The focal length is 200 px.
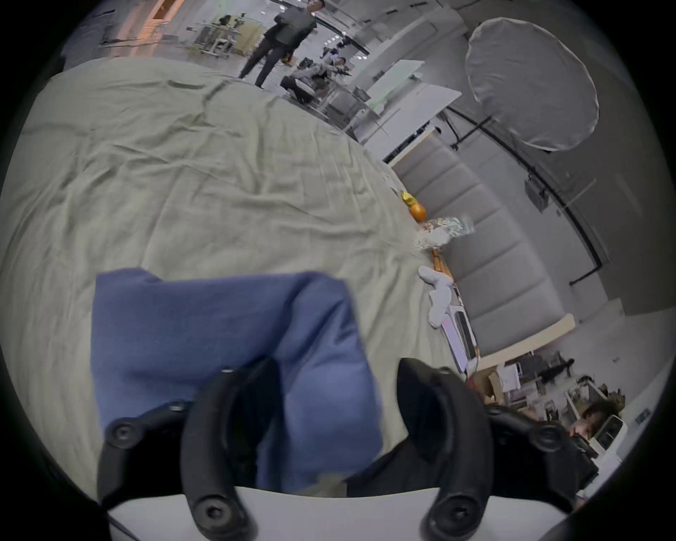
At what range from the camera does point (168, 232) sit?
0.15 m

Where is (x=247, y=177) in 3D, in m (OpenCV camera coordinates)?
(-0.141, -0.146, 0.269)

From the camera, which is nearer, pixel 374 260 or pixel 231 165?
pixel 231 165

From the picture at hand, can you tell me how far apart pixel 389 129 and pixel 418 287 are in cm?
318.7

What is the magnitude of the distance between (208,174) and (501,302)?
0.88m

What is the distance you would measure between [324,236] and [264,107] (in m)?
0.52

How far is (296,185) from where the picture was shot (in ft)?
1.13

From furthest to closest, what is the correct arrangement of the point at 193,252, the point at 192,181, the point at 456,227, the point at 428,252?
the point at 428,252, the point at 456,227, the point at 192,181, the point at 193,252

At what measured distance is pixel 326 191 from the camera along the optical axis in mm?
410

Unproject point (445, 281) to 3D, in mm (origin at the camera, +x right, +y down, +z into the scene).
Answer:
(305, 30, 523)

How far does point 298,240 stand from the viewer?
0.28m

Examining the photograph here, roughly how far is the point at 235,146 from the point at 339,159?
0.39 metres

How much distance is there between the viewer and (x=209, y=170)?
0.733 feet

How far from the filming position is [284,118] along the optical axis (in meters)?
0.50

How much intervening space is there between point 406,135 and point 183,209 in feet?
9.76

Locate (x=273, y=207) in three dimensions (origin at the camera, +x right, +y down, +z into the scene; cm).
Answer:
(-9.6, -9.5, 27.8)

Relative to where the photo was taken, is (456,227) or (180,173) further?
(456,227)

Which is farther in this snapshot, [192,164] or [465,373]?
[465,373]

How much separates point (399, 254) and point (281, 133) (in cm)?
43.8

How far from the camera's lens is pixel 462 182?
2.417 feet

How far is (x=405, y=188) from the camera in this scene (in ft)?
3.21

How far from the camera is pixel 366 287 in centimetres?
33.4

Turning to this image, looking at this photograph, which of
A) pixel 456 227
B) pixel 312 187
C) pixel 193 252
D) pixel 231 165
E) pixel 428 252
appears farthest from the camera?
pixel 428 252
